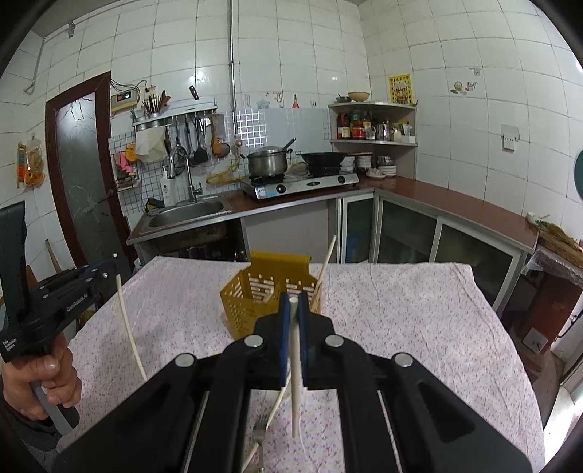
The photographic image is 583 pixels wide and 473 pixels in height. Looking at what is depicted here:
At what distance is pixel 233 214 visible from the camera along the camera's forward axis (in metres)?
1.087

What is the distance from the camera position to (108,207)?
1.238 metres

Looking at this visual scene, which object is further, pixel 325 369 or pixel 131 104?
pixel 131 104

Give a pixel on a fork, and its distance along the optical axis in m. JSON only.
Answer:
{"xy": [258, 429], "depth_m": 0.233}

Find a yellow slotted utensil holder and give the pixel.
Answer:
(254,295)

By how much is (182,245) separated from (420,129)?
6.304 feet

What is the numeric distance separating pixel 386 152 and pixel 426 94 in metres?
0.697

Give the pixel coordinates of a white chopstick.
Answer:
(295, 382)

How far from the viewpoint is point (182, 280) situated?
582 millimetres

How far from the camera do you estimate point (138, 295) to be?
51.0 centimetres

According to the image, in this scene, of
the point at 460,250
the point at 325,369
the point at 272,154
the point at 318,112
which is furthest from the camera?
the point at 318,112

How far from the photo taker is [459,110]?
3.529 ft

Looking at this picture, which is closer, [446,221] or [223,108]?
[446,221]

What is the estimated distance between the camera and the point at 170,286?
1.827ft

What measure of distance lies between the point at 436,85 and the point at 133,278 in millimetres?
2156

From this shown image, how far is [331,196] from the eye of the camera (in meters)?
1.305

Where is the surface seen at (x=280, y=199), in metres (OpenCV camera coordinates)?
(-0.065, -0.222, 1.237)

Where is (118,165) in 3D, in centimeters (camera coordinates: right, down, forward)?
(-119.0, -51.0, 114.0)

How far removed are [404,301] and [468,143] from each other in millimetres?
1452

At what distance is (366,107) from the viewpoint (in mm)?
1555
